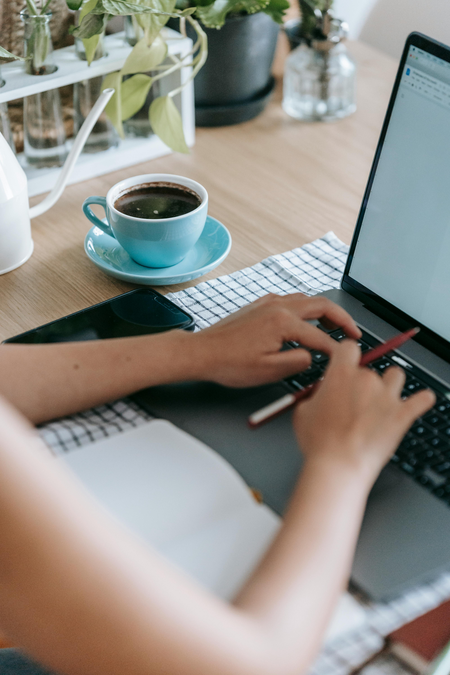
Ranking the blue coffee cup seen at 151,231 and the white notebook seen at 189,506 by depth, the farther comes out as the blue coffee cup.
The depth at the glass jar seen at 44,101 is 1078 millimetres.
To grasp the blue coffee cup seen at 151,231, the gripper must open about 89 millimetres.
The distance separating the red pencil seen at 312,387 and the blue saucer seen at 160,276 is roughly 252 millimetres.
The distance between the camera and the black plant pot seen at 235,70 comes out to 1233 millimetres.
The actual length of the blue saucer seen at 160,276 is close to 138 millimetres.
Looking at the blue saucer seen at 160,276 and the red pencil seen at 312,387, what sits nearer the lens is the red pencil.
